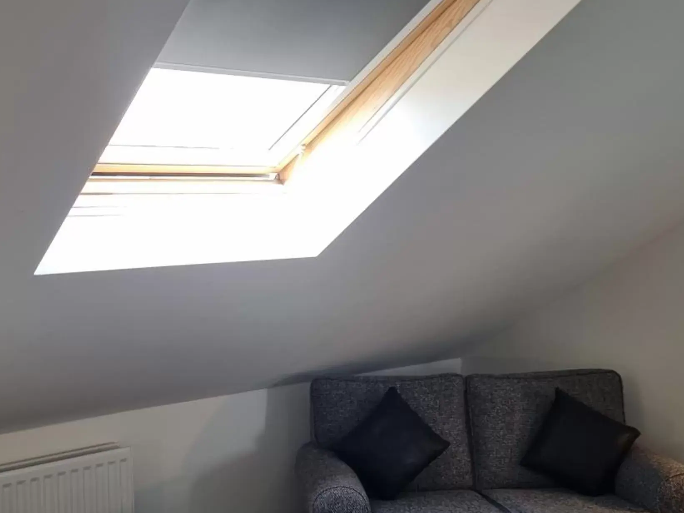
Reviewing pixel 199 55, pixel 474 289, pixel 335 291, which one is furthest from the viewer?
pixel 474 289

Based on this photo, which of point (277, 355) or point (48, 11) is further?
point (277, 355)

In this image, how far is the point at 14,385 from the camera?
255 centimetres

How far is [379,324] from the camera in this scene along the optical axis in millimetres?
3501

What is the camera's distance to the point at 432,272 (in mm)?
3209

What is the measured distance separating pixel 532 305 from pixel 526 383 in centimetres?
54

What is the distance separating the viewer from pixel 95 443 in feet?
10.3

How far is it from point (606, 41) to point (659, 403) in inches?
91.7

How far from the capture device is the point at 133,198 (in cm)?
248

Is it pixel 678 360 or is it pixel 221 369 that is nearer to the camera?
pixel 221 369

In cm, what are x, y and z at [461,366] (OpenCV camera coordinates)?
(66, 61, 463)

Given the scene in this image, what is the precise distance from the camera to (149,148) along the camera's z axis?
98.6 inches

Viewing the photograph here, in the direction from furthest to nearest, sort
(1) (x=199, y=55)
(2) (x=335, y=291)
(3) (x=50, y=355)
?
(2) (x=335, y=291), (3) (x=50, y=355), (1) (x=199, y=55)

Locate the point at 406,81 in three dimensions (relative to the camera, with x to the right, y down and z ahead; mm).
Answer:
(179, -499, 2366)

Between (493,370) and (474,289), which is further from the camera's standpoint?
(493,370)

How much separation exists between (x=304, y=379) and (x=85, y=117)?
2378 mm

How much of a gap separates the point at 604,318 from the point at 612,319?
0.13 feet

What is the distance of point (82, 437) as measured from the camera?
122 inches

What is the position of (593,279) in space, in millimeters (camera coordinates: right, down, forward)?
(1229, 115, 4159)

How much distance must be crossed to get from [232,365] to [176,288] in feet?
2.73

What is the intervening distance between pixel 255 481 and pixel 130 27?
2.64 metres

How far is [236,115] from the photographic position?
2.57 meters

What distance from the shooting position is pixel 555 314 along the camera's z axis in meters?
4.30
